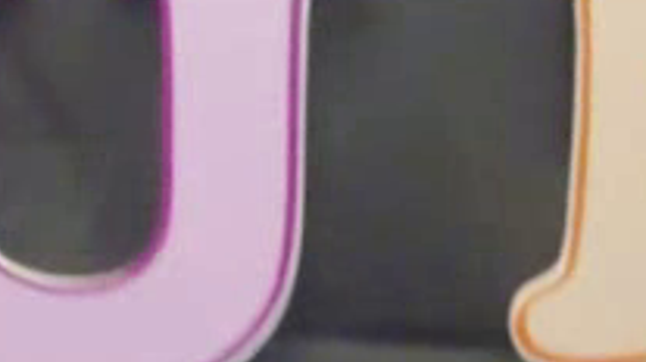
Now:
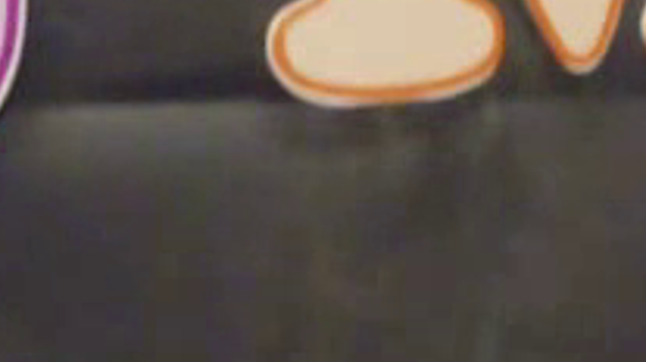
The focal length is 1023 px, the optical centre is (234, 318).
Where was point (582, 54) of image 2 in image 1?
out of view
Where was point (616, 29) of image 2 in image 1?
out of view
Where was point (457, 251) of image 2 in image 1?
out of view
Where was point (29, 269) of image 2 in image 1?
out of view
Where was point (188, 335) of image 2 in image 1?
out of view
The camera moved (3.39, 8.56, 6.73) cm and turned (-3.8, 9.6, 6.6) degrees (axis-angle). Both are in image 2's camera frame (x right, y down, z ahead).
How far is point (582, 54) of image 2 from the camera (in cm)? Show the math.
In image 1: out of view, so can't triangulate
Depth ≈ 46.8 cm
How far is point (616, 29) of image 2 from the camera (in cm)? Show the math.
In image 1: out of view, so can't triangulate
Depth ≈ 47.1 cm
